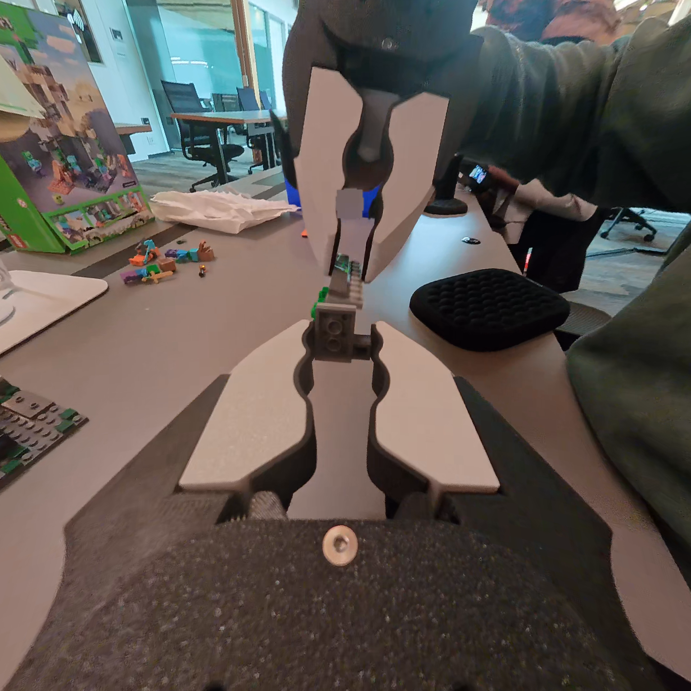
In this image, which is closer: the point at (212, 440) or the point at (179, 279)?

point at (212, 440)

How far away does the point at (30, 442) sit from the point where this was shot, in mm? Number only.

197

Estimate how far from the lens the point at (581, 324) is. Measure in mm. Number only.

412

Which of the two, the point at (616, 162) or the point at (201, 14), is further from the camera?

point at (201, 14)

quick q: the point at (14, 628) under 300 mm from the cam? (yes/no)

yes

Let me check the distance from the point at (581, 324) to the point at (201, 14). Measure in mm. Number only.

7178

